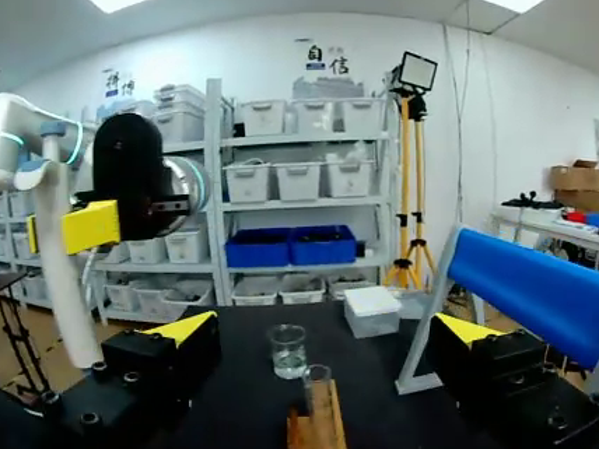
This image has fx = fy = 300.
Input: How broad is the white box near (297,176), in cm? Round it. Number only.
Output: 25
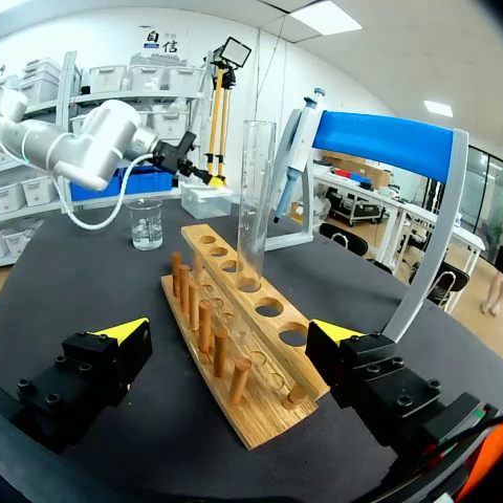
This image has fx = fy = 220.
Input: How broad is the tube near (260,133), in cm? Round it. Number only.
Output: 2
